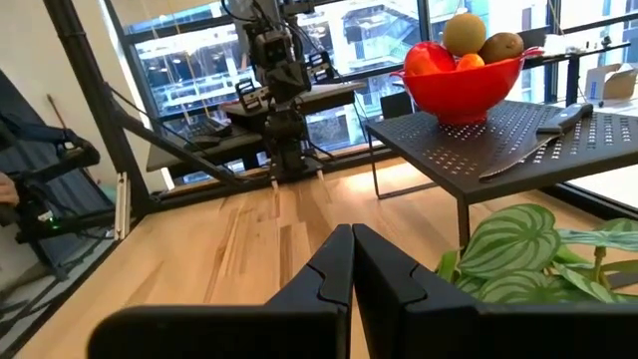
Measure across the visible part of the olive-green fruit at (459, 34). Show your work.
Actual size ≈ 5.1 cm
Edges: (443, 34), (485, 34)
Size in the image = 485 - 443 = 42 px
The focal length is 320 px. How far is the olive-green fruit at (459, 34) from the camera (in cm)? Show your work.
Depth = focal length * actual size / size in the image = 320 * 5.1 / 42 = 38.9 cm
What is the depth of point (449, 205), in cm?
50.2
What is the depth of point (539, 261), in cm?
15.7
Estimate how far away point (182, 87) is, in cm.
344.7
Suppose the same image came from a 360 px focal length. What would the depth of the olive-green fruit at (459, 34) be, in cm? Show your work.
Depth = focal length * actual size / size in the image = 360 * 5.1 / 42 = 43.7 cm
